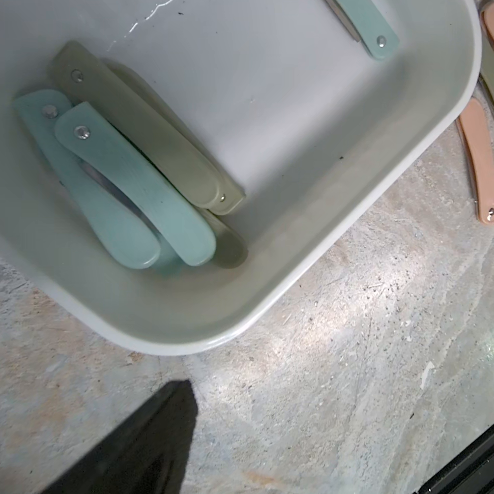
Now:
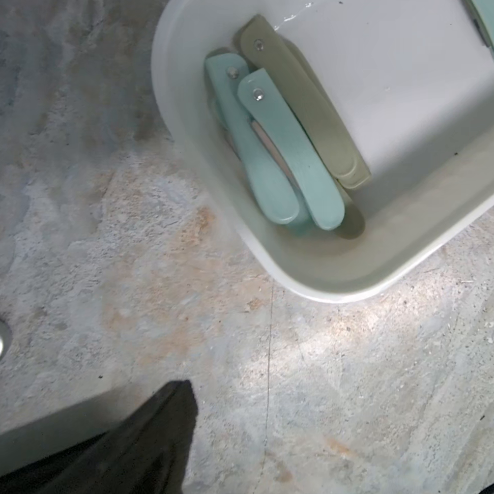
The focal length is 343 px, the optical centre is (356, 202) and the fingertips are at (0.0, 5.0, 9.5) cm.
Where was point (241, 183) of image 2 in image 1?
[84, 233]
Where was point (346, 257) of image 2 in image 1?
[227, 288]
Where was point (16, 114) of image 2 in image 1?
out of view
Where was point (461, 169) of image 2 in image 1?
[346, 173]
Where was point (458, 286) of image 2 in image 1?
[366, 292]
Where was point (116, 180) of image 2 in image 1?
out of view
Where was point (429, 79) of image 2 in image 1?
[298, 84]
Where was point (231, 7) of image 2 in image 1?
[26, 37]
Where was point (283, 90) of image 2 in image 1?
[116, 122]
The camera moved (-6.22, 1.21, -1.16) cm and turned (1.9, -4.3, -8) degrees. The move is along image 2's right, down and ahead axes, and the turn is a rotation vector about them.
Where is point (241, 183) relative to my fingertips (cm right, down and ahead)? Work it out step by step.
Same point in image 1: (84, 233)
Lens distortion: small
Corrected for the turn = (84, 233) rotated by (-1.9, 4.3, 8) degrees = (121, 208)
Parallax in x = 121 − 241 = -120 px
Pixels from centre = 121 − 356 = -235 px
Depth = (focal length × move right − pixels from centre × move ahead) / parallax = (343 × (-6.22) − (-235) × (-1.16)) / (-120) = (-2133.46 − 272.6) / (-120) = -2406.06 / (-120) = 20.1 cm
Right of the camera = (x − centre x) × depth / focal length = (241 − 356) × 20.1 / 343 = -6.7 cm
Down from the camera = (y − centre y) × depth / focal length = (183 − 202) × 20.1 / 343 = -1.1 cm
Offset = (right, down, depth) − fingertips = (-6.7, -1.1, 20.1) − (0.0, 5.0, 9.5) = (-6.7, -6.1, 10.6) cm
Between the fingers? no
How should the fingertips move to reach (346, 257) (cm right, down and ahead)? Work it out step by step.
Same point in image 1: (227, 288)
Lens distortion: small
Corrected for the turn = (227, 288) rotated by (-1.9, 4.3, 8) degrees = (243, 281)
Parallax in x = 243 − 346 = -103 px
Pixels from centre = 243 − 356 = -113 px
Depth = (focal length × move right − pixels from centre × move ahead) / parallax = (343 × (-6.22) − (-113) × (-1.16)) / (-103) = (-2133.46 − 131.08) / (-103) = -2264.54 / (-103) = 22.0 cm
Right of the camera ≈ -0.7 cm
Down from the camera ≈ 3.3 cm
Offset = (right, down, depth) − fingertips = (-0.7, 3.3, 22.0) − (0.0, 5.0, 9.5) = (-0.7, -1.7, 12.5) cm
Between the fingers? no
